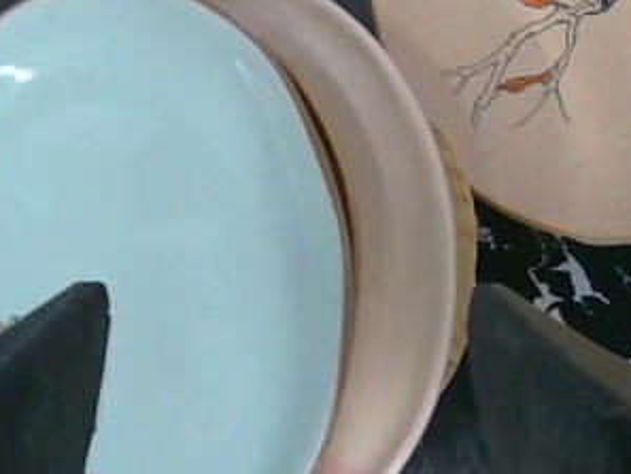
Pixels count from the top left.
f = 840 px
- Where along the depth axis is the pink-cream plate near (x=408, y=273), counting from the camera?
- ~24.0 centimeters
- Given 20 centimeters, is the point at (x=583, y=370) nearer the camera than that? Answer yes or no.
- yes
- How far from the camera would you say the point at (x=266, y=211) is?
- ~23.9 centimeters
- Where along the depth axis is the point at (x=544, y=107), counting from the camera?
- ~29.4 centimeters
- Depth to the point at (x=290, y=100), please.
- ~22.4 centimeters
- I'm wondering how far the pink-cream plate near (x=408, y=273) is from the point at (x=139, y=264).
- ~9.0 centimeters
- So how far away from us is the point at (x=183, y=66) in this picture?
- ~25.0 centimeters
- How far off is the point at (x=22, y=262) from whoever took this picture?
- ~29.3 centimeters
